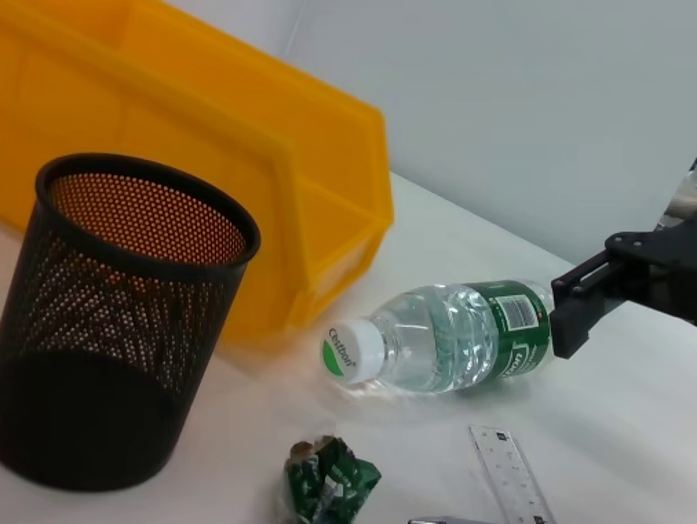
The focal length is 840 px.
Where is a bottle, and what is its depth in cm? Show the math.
Position in the image: (438, 337)
Endpoints: (432, 285), (440, 391)
Apparent size = sqrt((440 - 432)^2 + (391 - 285)^2) = 106 px
Actual size: about 6.0 cm
Depth = focal length * actual size / apparent size = 840 * 6.0 / 106 = 47.5 cm
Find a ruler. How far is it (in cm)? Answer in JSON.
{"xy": [514, 480], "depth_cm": 43.5}
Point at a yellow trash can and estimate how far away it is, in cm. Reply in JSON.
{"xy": [170, 141], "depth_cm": 40.7}
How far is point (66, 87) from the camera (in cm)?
41.8
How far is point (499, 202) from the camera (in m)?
0.828
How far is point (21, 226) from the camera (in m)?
0.455
